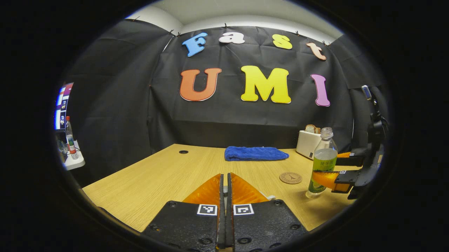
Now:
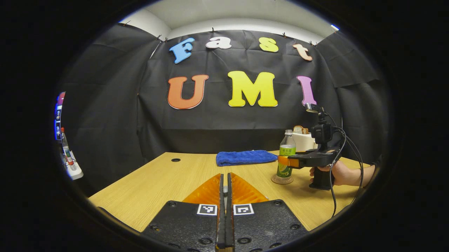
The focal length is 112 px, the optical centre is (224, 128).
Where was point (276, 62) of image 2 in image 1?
[290, 59]
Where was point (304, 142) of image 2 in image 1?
[315, 142]
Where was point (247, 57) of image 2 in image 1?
[261, 52]
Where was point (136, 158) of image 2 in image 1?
[143, 149]
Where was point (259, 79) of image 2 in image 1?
[272, 75]
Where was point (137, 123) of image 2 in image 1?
[147, 114]
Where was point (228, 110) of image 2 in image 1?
[240, 104]
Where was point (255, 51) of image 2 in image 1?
[268, 47]
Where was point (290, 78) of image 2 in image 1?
[304, 76]
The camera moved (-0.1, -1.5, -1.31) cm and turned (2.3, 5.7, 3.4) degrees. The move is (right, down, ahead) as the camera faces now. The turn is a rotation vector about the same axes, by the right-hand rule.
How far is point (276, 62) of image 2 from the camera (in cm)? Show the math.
Same point in image 1: (290, 59)
Lens distortion: too large to triangulate
Depth by eye ≈ 66.9 cm
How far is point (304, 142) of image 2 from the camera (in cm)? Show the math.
Same point in image 1: (315, 142)
Lens distortion: too large to triangulate
Depth by eye ≈ 46.0 cm
